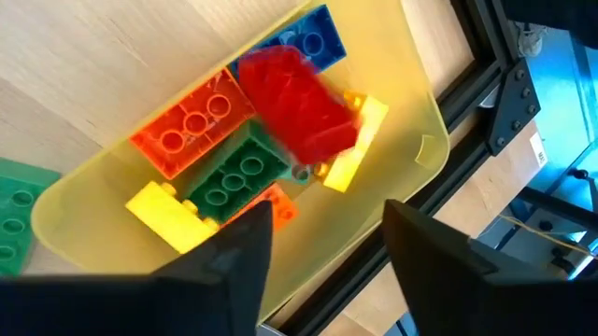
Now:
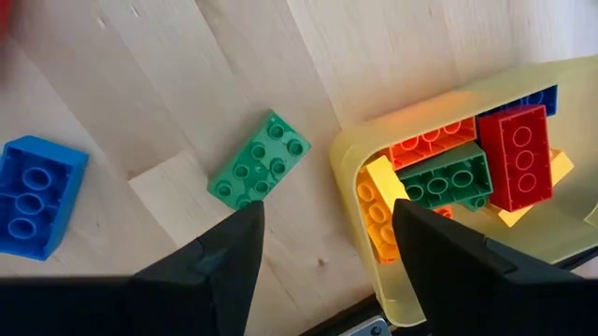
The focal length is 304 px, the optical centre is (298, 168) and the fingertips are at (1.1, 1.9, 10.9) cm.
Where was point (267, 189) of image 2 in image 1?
[15, 252]
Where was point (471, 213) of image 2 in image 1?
[307, 189]
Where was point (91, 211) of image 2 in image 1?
out of view
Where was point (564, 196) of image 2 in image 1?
[390, 142]
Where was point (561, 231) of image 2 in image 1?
[398, 177]
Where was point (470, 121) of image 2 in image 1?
[242, 96]
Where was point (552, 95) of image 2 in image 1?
[332, 33]
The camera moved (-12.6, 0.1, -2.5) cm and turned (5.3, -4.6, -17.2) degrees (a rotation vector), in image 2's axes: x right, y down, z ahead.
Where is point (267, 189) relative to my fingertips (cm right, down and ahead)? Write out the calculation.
Match in image 1: (15, 252)
Lens distortion: small
Without the rotation = (15, 252) rotated by (-5.3, 4.6, 17.2) degrees = (38, 195)
Parallax in x = 38 - 267 = -229 px
Pixels from centre = 38 - 298 = -260 px
Depth = (focal length * move right - pixels from centre * move ahead) / parallax = (304 * (-12.6) - (-260) * (-2.5)) / (-229) = (-3830.4 - 650) / (-229) = -4480.4 / (-229) = 19.6 cm
Right of the camera = (x - centre x) * depth / focal length = (267 - 298) * 19.6 / 304 = -2.0 cm
Down from the camera = (y - centre y) * depth / focal length = (189 - 168) * 19.6 / 304 = 1.4 cm
From the fingertips = (right, down, depth) - fingertips = (-2.0, 1.4, 19.6) - (1.1, 1.9, 10.9) = (-3.1, -0.5, 8.7) cm
Would closing now pinch that exact spot? no
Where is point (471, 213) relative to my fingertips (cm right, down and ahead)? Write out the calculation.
Match in image 1: (307, 189)
Lens distortion: small
Without the rotation = (307, 189) rotated by (-5.3, 4.6, 17.2) degrees = (320, 223)
Parallax in x = 320 - 471 = -151 px
Pixels from centre = 320 - 298 = 22 px
Depth = (focal length * move right - pixels from centre * move ahead) / parallax = (304 * (-12.6) - 22 * (-2.5)) / (-151) = (-3830.4 - (-55)) / (-151) = -3775.4 / (-151) = 25.0 cm
Right of the camera: about 14.4 cm
Down from the camera: about 3.7 cm
From the fingertips = (right, down, depth) - fingertips = (14.4, 3.7, 25.0) - (1.1, 1.9, 10.9) = (13.3, 1.8, 14.1) cm
Would closing now pinch that exact spot? no
